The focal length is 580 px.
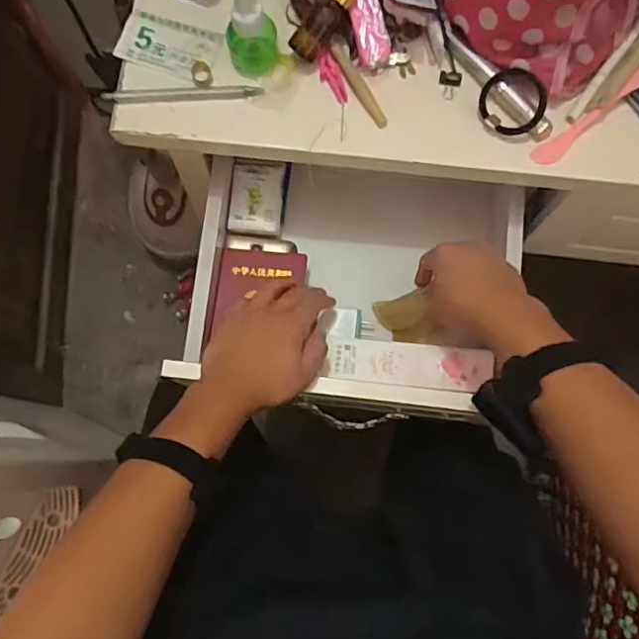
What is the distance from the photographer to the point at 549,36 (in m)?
0.48

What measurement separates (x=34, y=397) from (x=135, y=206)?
42.6 centimetres

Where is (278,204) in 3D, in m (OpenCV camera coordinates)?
(-0.044, -0.122, 0.622)

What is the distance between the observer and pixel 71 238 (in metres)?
1.31

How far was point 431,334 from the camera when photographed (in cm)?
60.1

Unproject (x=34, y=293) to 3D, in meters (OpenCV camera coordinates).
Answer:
(-0.555, -0.050, 1.114)

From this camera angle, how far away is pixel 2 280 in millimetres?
1015

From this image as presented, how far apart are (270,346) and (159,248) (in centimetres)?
72.2

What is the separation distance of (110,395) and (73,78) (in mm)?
637

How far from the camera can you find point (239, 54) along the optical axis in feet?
1.72

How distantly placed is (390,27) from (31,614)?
508 millimetres

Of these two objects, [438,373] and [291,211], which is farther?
[291,211]

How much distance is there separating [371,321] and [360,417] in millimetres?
108

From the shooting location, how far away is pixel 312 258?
0.63m

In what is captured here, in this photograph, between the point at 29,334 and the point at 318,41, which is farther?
the point at 29,334

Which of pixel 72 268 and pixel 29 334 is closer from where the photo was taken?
pixel 29 334

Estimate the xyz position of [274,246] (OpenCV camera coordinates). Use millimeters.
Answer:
(-48, -76, 618)

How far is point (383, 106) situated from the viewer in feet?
1.72

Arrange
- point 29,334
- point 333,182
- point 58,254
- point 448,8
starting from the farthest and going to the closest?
point 58,254
point 29,334
point 333,182
point 448,8

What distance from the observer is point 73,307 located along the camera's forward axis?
123.9 cm

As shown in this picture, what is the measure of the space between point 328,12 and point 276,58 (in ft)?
0.19

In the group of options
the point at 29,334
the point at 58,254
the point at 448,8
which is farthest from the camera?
the point at 58,254

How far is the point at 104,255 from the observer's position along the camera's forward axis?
1208 mm
